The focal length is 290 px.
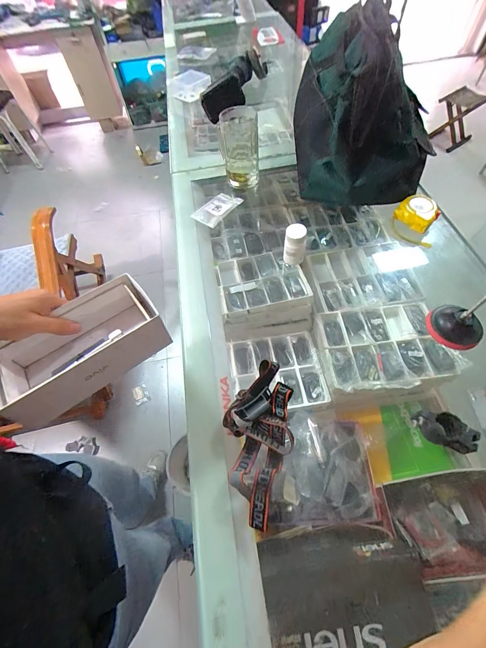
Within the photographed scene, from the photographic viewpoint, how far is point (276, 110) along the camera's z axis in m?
1.443

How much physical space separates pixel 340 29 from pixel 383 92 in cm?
37.9

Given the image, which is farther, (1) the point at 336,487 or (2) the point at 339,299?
(2) the point at 339,299

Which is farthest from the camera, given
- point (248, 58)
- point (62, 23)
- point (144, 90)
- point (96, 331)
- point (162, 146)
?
point (162, 146)

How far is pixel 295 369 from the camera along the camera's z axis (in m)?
0.643

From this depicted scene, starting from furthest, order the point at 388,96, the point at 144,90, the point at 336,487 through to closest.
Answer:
1. the point at 144,90
2. the point at 336,487
3. the point at 388,96

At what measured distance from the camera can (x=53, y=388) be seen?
0.292 metres

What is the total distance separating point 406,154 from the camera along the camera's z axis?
20.54 inches

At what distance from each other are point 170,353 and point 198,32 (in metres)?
1.397

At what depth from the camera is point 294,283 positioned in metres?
0.634

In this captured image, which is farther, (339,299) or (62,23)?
(62,23)

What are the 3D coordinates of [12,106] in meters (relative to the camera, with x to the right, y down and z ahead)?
(-1.555, -1.470, 1.925)

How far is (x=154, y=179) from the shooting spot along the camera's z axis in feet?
7.370

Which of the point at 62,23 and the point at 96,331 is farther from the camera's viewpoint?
the point at 62,23

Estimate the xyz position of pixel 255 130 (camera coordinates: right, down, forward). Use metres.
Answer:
(0.026, -0.398, 0.588)

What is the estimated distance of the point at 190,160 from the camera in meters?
0.739

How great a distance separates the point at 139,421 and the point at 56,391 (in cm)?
106.4

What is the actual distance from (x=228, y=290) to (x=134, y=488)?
23.61 inches

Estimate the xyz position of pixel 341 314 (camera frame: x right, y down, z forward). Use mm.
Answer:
(218, -21, 632)

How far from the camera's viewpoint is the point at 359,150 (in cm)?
51.2

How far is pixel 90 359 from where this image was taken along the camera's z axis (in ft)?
0.993

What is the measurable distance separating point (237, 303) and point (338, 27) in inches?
27.03

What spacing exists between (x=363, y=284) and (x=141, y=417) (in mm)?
1074
